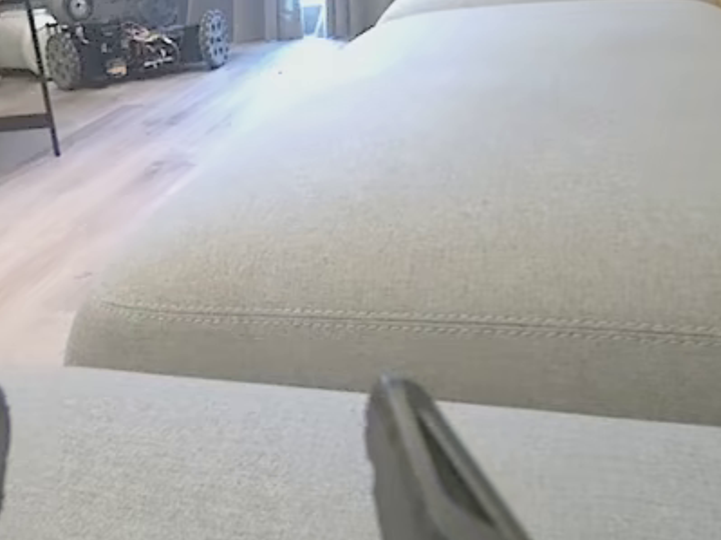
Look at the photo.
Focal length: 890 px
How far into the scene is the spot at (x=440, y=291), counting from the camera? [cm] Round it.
55 cm
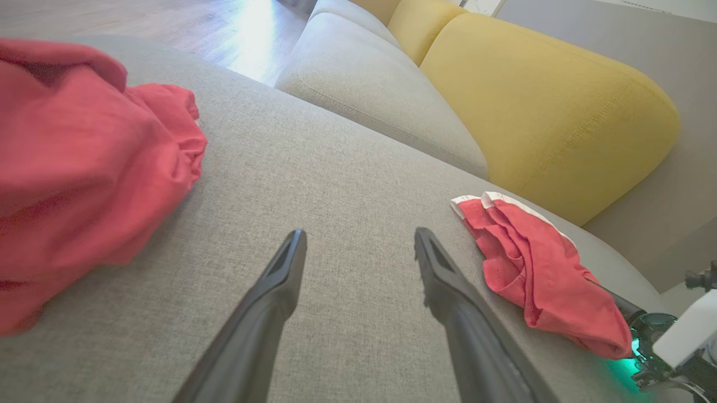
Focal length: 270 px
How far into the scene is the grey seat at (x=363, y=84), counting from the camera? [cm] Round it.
62 cm
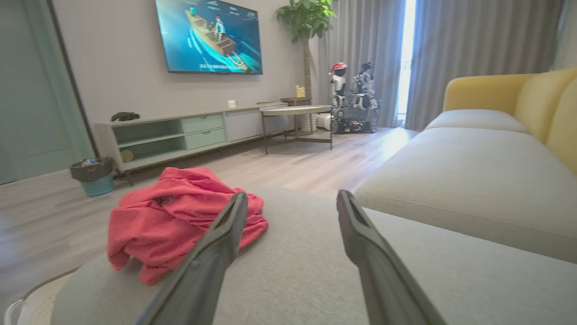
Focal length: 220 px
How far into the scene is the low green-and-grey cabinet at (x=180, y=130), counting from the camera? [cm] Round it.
203 cm
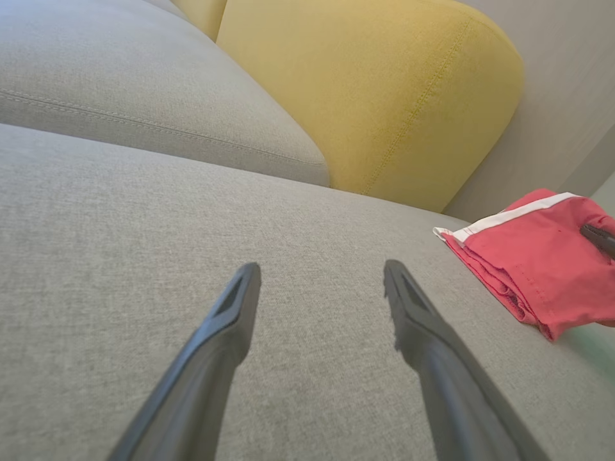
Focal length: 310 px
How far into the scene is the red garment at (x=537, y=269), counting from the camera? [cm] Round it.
29 cm
